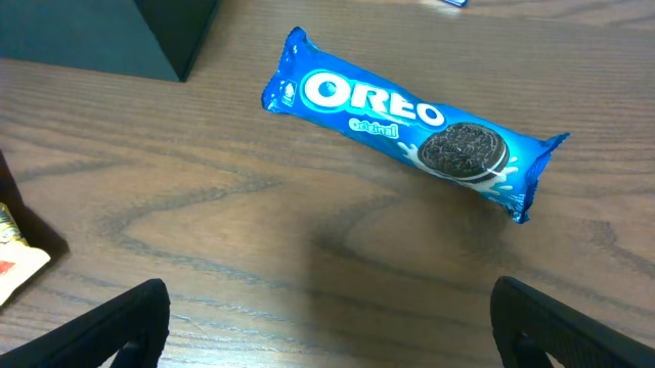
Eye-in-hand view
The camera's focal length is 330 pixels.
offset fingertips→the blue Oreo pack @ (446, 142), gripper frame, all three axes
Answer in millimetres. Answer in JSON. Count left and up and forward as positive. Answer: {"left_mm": -69, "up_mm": 14, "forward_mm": 109}
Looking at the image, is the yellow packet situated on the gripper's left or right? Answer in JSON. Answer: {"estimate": "left"}
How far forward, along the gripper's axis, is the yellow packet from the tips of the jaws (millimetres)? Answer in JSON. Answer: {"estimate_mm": 78}
